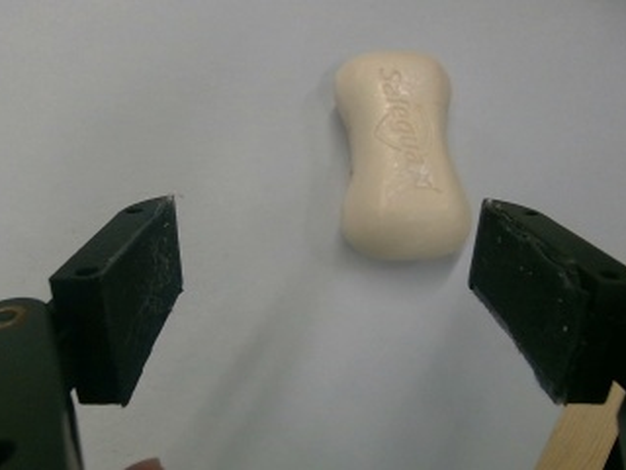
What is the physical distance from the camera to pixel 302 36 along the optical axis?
0.704 ft

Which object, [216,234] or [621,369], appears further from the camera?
[216,234]

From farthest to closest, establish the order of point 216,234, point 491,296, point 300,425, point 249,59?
point 249,59, point 216,234, point 300,425, point 491,296

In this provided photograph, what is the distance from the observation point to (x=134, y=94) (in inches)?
7.86

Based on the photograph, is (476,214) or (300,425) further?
(476,214)

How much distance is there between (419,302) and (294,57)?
0.433 ft

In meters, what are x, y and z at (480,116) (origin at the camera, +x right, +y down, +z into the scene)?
(0.081, -0.057, 0.208)

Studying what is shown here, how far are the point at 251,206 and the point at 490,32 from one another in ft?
0.514

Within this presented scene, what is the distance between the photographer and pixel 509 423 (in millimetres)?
164

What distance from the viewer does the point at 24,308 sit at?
0.070m

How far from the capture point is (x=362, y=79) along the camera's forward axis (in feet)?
0.586

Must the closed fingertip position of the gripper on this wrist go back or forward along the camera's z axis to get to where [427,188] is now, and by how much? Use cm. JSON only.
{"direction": "forward", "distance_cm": 5.3}

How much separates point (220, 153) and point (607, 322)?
16.1 centimetres

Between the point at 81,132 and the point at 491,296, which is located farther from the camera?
the point at 81,132

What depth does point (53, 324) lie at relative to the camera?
6.9cm

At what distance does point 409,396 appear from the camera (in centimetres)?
16.6

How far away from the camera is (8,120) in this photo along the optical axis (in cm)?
19.2

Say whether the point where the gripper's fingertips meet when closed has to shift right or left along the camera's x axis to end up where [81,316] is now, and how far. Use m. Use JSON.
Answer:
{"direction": "left", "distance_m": 0.041}

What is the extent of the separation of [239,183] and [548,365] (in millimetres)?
142

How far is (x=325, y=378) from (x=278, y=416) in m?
0.023

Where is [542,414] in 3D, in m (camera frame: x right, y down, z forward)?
(0.089, 0.069, 0.166)

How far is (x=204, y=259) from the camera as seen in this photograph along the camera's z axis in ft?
0.587

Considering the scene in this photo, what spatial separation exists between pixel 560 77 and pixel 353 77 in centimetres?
11.5

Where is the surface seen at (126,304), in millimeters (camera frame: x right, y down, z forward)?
(-35, 13, 78)

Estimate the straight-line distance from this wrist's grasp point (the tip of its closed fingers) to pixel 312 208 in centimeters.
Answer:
8.1

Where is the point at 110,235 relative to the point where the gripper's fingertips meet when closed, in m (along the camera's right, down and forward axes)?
(-0.042, 0.005, -0.025)

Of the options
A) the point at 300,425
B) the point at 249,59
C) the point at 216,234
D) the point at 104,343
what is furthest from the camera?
the point at 249,59
